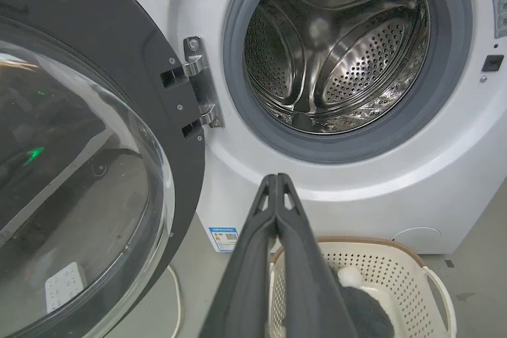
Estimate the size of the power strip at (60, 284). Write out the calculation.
Real span ≈ 4.2 cm
Edges: (54, 274), (70, 299)
Span in the image = sqrt((70 - 54)^2 + (299 - 274)^2) = 30 px
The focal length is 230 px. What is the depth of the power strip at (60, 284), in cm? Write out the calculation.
Depth = focal length * real span / span in the image = 230 * 4.2 / 30 = 32.2 cm
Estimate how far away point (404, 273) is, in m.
0.505
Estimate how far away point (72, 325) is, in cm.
28.6
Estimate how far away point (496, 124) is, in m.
0.363
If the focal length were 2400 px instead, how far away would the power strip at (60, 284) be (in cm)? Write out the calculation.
Depth = focal length * real span / span in the image = 2400 * 4.2 / 30 = 336.0 cm
